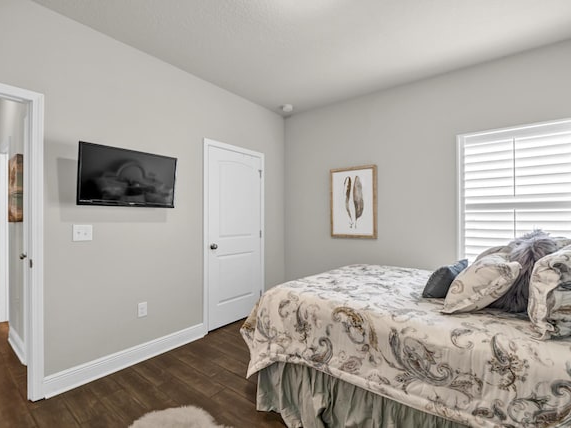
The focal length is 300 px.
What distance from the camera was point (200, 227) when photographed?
3.22 meters

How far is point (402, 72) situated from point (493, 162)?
4.10 ft

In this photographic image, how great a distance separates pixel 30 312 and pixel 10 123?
2.16m

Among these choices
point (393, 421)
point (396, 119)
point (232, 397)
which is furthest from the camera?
point (396, 119)

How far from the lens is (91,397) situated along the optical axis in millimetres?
2152

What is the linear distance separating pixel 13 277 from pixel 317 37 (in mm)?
3730

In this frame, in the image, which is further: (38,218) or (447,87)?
(447,87)

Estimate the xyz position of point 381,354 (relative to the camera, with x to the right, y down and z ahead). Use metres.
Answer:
(0.49, 0.72, 1.53)

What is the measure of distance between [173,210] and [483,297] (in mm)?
2615

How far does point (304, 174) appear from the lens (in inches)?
161

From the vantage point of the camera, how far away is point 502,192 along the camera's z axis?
2700 mm

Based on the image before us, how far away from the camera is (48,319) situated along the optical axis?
2.21m

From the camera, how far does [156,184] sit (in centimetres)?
270

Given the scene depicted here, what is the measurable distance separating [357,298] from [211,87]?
2.74 meters

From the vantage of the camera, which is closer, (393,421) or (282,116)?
(393,421)

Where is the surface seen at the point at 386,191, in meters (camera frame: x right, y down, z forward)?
(1.15, -0.26, 3.38)

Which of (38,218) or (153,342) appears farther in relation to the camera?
(153,342)

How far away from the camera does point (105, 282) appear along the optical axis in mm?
2516

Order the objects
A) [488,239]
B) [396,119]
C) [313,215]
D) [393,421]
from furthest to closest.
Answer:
[313,215] > [396,119] > [488,239] > [393,421]

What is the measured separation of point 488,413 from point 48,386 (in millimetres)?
2692

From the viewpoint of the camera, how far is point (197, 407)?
1984 mm

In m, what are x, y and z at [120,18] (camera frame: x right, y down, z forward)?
(-1.22, -1.45, 2.30)

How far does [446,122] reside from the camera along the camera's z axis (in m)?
2.99
